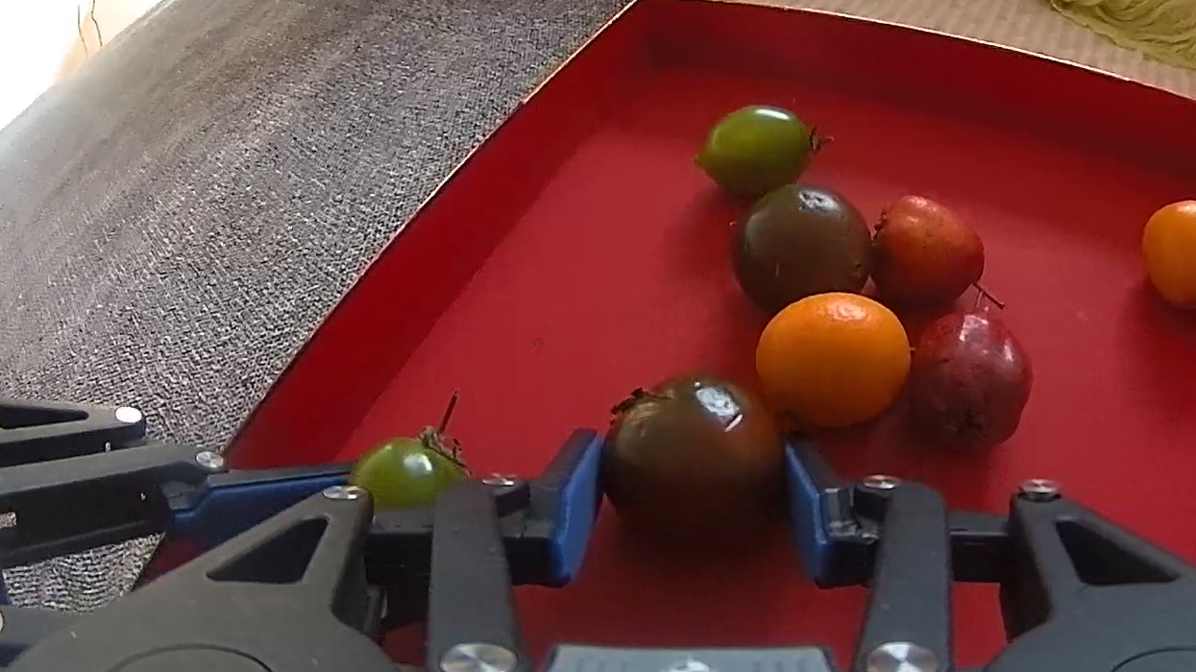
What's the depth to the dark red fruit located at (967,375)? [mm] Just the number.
155
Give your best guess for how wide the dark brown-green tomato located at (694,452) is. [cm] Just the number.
3.4
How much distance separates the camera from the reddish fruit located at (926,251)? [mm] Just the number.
185
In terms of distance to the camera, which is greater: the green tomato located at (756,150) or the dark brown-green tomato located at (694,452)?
green tomato
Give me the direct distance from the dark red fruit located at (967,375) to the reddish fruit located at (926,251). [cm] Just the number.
4.2
